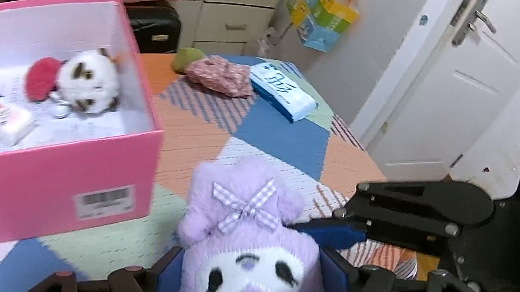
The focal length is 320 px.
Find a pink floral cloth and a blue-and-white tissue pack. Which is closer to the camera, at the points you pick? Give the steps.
Pink floral cloth: at (220, 75), depth ≈ 41.8 cm
Blue-and-white tissue pack: at (272, 85), depth ≈ 48.4 cm
Comparison: 41.8 < 48.4
Answer: pink floral cloth
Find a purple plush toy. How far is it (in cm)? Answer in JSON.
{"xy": [246, 265], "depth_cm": 13.1}
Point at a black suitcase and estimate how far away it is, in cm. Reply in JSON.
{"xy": [154, 22], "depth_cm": 86.3}
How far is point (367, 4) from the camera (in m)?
0.85
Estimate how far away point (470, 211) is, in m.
0.14
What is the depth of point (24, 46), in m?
0.33
